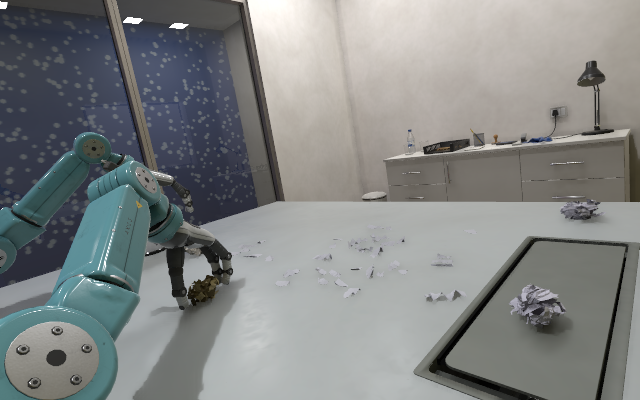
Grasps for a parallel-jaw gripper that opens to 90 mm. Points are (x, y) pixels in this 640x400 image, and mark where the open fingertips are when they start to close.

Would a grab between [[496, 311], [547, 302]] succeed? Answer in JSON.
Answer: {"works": true}

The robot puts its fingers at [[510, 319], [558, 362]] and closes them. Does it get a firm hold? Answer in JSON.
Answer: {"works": false, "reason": "misses"}

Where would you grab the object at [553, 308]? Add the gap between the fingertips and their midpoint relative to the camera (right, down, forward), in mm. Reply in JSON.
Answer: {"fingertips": [[508, 299], [570, 326]], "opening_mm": 73, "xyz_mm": [243, 125, 391]}

